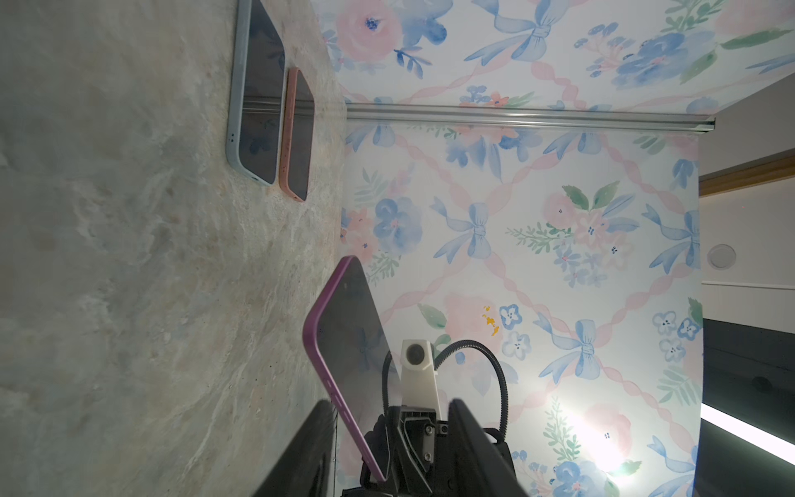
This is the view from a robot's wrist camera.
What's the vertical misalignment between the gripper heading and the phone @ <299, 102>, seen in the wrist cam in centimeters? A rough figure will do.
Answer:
You need 9 centimeters up.
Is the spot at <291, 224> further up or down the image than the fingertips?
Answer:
The spot at <291, 224> is further up in the image.
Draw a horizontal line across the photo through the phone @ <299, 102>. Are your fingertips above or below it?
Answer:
The fingertips appear below the phone @ <299, 102> in the photo.
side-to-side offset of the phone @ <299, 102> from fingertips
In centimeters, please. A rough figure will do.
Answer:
11 centimeters to the left.
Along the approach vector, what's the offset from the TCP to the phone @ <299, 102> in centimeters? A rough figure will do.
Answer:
35 centimeters forward.
